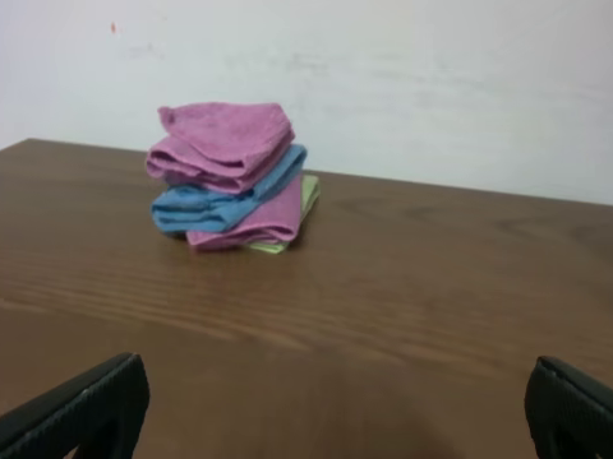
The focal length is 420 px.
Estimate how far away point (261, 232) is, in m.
0.419
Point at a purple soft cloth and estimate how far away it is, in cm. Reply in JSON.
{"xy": [270, 227], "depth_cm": 41.4}
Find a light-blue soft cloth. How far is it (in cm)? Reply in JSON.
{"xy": [193, 208], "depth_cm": 40.6}
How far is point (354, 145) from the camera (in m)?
0.636
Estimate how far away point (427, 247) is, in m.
0.469
